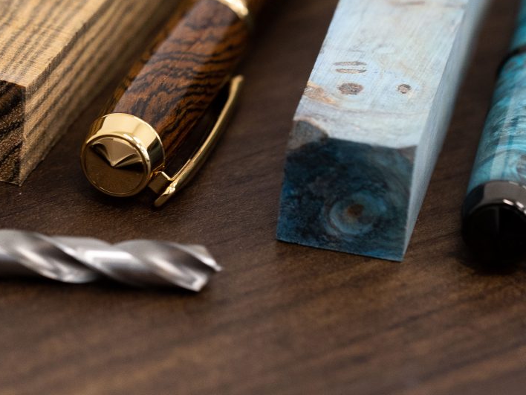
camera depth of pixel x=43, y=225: 347 mm.
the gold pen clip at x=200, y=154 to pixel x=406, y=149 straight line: 42 mm.
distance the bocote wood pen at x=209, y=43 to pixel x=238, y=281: 47 mm.
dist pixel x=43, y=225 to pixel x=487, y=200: 75 mm.
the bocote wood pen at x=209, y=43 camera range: 364 mm.
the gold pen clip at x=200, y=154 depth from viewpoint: 357 mm.
